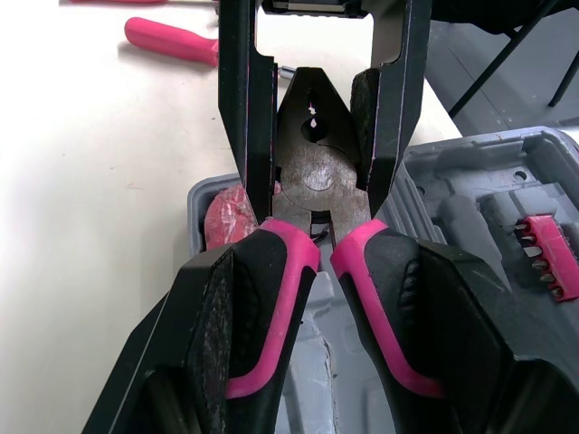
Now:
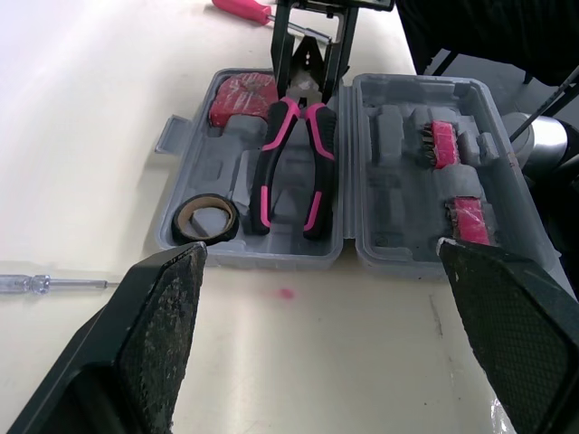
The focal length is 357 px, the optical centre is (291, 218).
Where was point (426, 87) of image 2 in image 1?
[488, 151]
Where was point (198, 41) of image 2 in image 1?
[131, 118]
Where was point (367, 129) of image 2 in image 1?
hidden
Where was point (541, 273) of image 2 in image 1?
on the gripper
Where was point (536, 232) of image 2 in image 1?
out of view
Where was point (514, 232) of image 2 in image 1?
out of view
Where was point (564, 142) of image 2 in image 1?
out of view
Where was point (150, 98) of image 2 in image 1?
[94, 255]
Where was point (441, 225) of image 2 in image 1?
out of view
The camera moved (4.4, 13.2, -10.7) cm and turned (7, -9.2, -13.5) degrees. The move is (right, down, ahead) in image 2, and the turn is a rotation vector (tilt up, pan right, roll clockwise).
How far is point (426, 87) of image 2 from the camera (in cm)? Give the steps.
Match in image 1: (488, 151)
Lens distortion: small
With the camera's turn undone = (488, 151) rotated by (-7, 9.2, 13.5) degrees = (575, 250)
Parallax in y = 250 − 87 = 163 px
Pixels from centre = 250 − 218 = 32 px
Depth = (focal length × move down − pixels from centre × move ahead) ÷ parallax = (357 × 13.2 − 32 × (-10.7)) ÷ 163 = (4712.4 − (-342.4)) ÷ 163 = 5054.8 ÷ 163 = 31.0 cm
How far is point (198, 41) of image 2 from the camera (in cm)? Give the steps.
Match in image 1: (131, 118)
Lens distortion: small
With the camera's turn undone = (131, 118) rotated by (-7, 9.2, 13.5) degrees = (219, 142)
Parallax in y = 142 − 41 = 101 px
Pixels from centre = 142 − 218 = -76 px
Depth = (focal length × move down − pixels from centre × move ahead) ÷ parallax = (357 × 13.2 − (-76) × (-10.7)) ÷ 101 = (4712.4 − 813.2) ÷ 101 = 3899.2 ÷ 101 = 38.6 cm
